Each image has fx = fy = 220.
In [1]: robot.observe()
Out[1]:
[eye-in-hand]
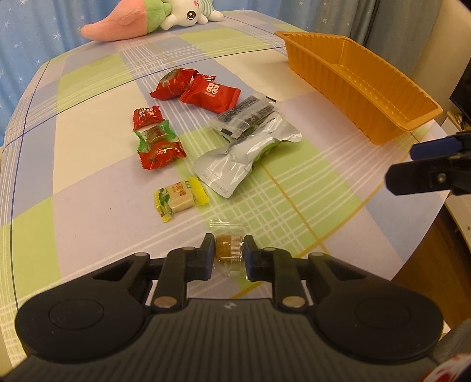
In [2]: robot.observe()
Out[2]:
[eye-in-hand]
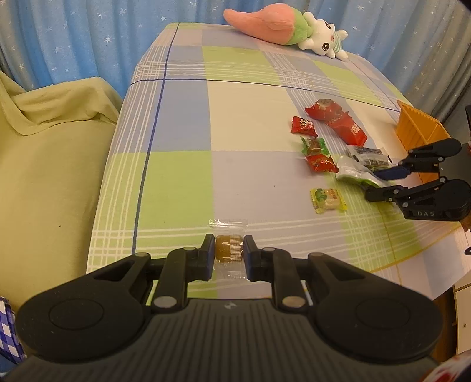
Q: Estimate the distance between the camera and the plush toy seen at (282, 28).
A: about 17.9 inches
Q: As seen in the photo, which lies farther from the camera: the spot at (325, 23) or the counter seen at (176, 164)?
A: the spot at (325, 23)
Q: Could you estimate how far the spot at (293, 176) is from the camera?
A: about 10.3 inches
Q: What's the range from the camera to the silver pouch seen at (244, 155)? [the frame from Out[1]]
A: about 7.8 inches
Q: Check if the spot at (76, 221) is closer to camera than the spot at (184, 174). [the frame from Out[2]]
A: no
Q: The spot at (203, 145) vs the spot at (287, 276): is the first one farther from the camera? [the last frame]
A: yes
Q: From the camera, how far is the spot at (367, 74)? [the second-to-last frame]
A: about 13.6 inches
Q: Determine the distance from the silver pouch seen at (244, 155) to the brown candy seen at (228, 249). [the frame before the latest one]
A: about 3.5 inches
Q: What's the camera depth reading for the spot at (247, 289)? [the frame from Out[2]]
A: about 7.2 inches
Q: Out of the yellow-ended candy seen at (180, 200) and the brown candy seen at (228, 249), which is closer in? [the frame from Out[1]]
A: the brown candy
